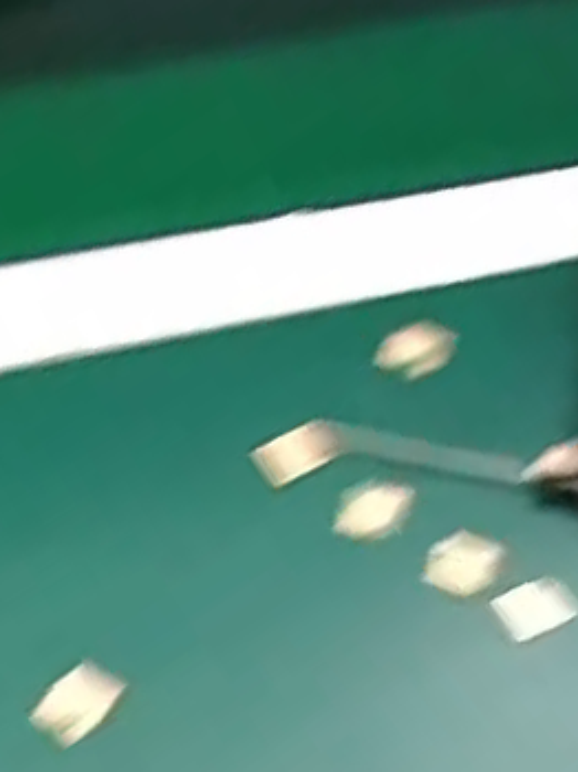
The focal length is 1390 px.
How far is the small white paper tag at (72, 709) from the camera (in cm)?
39.2
